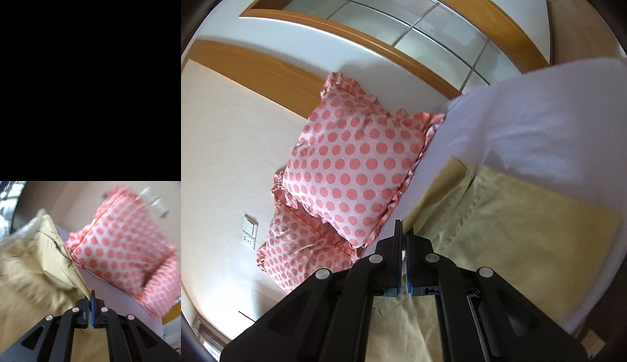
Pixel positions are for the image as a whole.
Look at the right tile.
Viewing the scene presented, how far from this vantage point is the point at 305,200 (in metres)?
0.474

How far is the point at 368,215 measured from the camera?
1.397 feet

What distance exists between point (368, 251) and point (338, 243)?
206 millimetres

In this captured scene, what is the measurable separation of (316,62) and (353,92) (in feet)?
0.750

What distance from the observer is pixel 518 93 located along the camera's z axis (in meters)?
0.190

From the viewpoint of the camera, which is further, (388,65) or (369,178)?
(388,65)

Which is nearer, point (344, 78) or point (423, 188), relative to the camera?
point (423, 188)

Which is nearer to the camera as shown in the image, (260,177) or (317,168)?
(317,168)

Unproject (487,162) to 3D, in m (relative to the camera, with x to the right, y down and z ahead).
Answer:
(0.108, -0.023, 0.200)

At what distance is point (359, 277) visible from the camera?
0.064 metres

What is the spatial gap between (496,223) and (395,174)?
0.965 feet

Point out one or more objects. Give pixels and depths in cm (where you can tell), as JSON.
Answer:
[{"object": "pants", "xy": [515, 231], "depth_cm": 12.0}, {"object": "wood-framed glass panel", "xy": [432, 36]}]

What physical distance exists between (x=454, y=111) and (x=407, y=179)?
0.206 metres

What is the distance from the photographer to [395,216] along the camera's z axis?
384 mm

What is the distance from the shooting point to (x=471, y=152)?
0.797 ft

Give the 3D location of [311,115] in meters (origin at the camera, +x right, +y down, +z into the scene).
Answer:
(-0.274, -0.193, 0.430)

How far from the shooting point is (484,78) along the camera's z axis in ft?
3.263

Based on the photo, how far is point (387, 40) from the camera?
0.780 m
